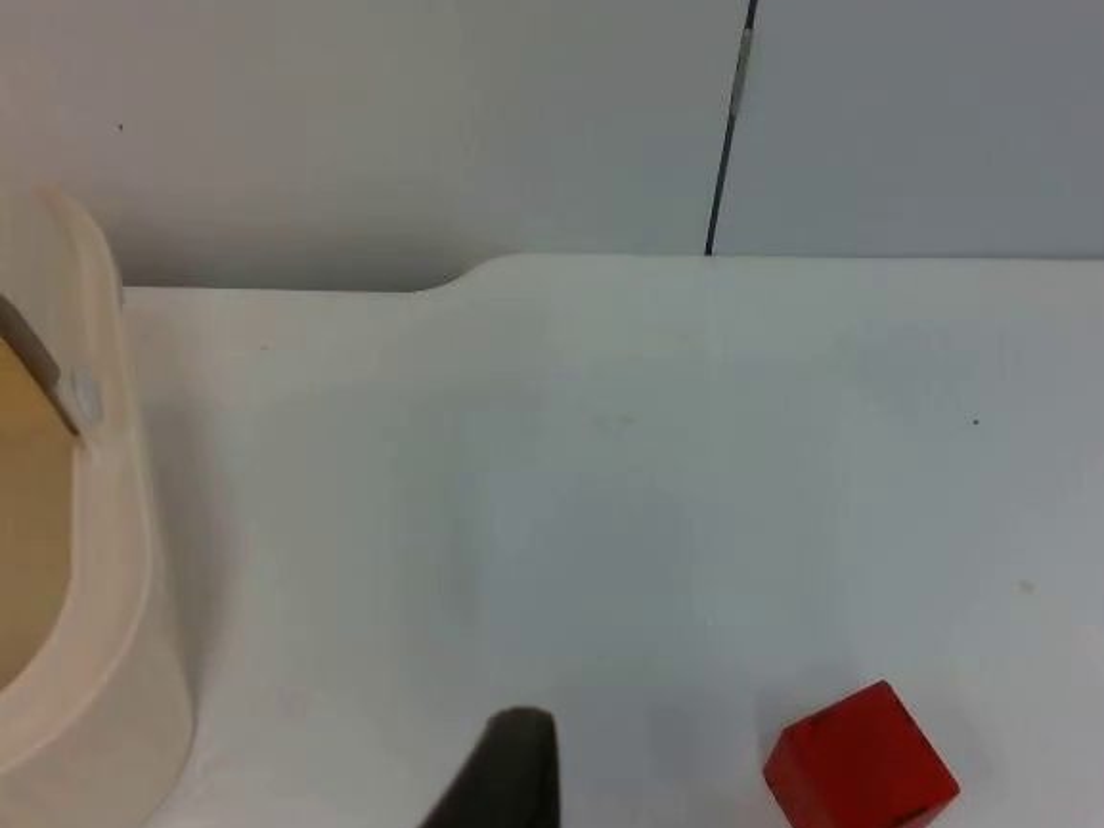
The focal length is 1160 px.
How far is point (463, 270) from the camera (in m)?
0.67
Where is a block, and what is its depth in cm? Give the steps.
Pixel: (861, 779)
Edges: (787, 817), (924, 735)
Size in pixels = sqrt((924 - 787)^2 + (817 - 735)^2) = 160 px
Physical size: about 6.6 cm
Distance from the camera = focal length * physical size / size in pixels = 1160 * 6.6 / 160 = 47.9 cm
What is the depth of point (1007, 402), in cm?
61.3
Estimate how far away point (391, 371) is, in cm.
60.2
